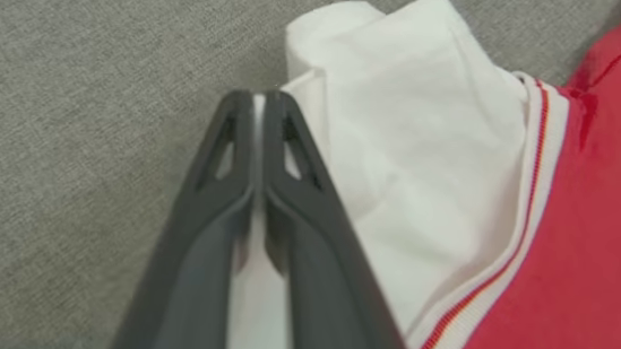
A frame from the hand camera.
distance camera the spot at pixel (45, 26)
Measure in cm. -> About 16.7 cm
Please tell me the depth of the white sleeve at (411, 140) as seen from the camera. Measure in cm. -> About 17.2 cm
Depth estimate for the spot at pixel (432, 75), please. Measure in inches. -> About 6.7 in
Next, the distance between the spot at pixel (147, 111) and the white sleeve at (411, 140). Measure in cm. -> About 8.2 cm
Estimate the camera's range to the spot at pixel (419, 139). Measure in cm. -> About 17.3 cm
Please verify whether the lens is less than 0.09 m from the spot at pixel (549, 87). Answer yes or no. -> No
